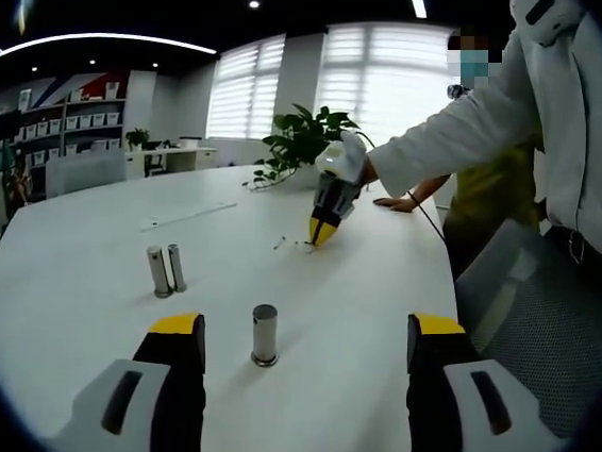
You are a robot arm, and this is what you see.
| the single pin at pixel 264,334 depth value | 16.7 cm. |
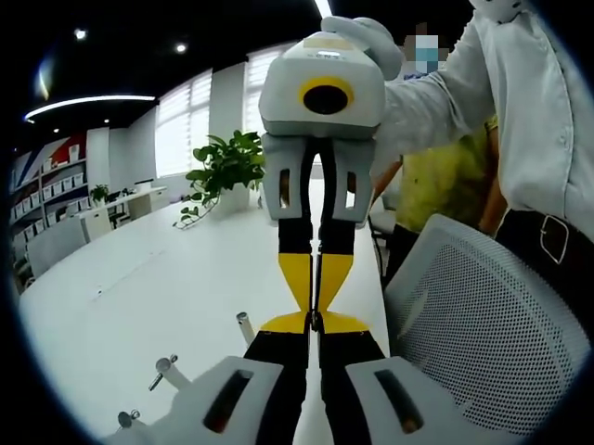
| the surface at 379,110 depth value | 9.0 cm. |
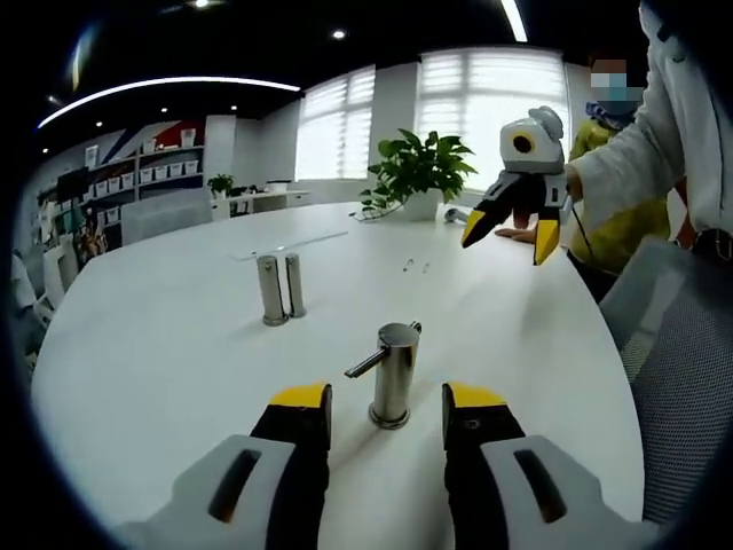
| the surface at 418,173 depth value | 79.0 cm. |
